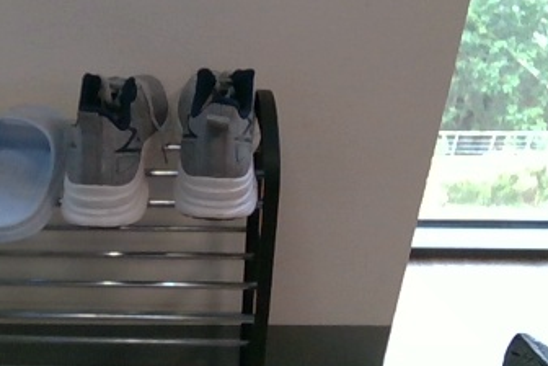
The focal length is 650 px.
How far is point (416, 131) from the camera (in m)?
0.771
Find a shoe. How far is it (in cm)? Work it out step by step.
Position in the image: (121, 115)
Edge pixels: (96, 225), (129, 76)
Span in the image = √((129 − 96)² + (225 − 76)²) = 153 px
Real span ≈ 14.7 cm
Distance = focal length × real span / span in the image = 650 × 14.7 / 153 = 62.5 cm
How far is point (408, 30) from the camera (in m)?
0.702
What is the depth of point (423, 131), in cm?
77.1
